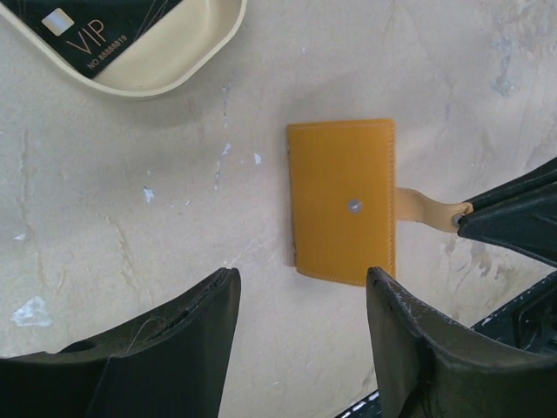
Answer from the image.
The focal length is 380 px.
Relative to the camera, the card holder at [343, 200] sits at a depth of 23.4 cm.
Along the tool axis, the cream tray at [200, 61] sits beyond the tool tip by 9.7 cm.
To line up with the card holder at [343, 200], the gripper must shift right.
